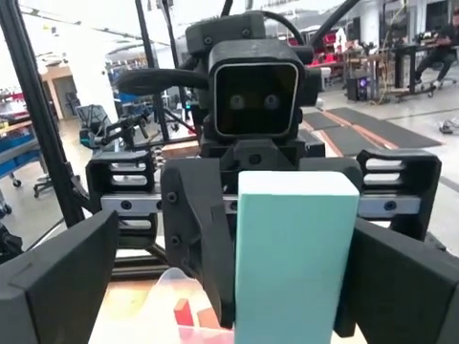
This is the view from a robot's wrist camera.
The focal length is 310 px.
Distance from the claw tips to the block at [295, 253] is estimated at 1.2 in.
